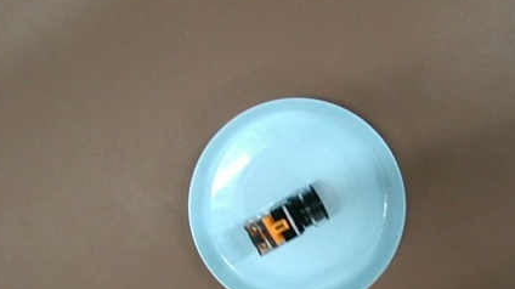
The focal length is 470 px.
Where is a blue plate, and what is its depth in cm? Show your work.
Pixel: (288, 145)
Opposite edges: (220, 130), (372, 282)
Apparent span = √((372 − 220)² + (282 − 130)²) = 215 px
Actual span ≈ 18.5 cm
Depth = focal length × actual span ÷ apparent span = 470 × 18.5 ÷ 215 = 40.4 cm
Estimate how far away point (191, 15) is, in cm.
40.2
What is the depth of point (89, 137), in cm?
40.9
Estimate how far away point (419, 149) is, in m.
0.418
